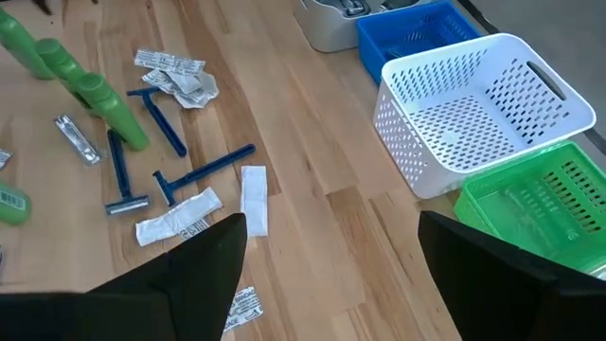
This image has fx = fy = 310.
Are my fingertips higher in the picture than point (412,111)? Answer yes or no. No.
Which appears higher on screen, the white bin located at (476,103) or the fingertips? In the camera image, the white bin located at (476,103) appears higher than the fingertips.
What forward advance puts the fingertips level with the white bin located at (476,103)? 33.3 centimeters forward.
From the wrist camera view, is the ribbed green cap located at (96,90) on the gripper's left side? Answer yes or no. Yes.
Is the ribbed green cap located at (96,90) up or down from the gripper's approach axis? Go up.
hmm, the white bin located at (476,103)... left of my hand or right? Right, I think.
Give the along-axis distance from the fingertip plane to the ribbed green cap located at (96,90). Roughly 19.4 centimeters.
